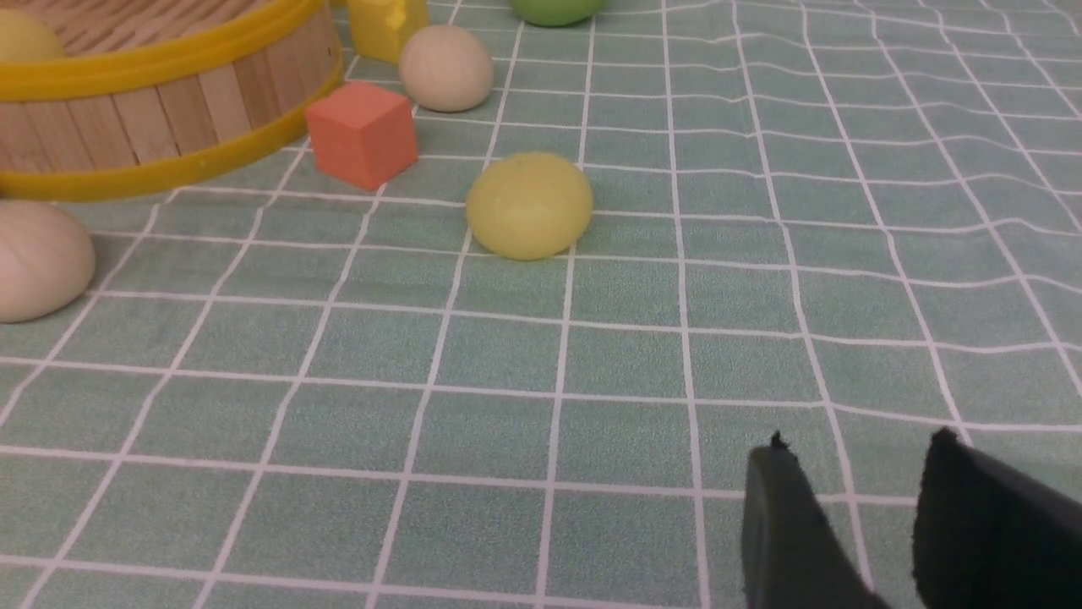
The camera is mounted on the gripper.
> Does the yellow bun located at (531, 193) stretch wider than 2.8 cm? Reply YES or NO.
YES
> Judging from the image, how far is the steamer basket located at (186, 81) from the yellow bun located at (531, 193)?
approx. 16.6 cm
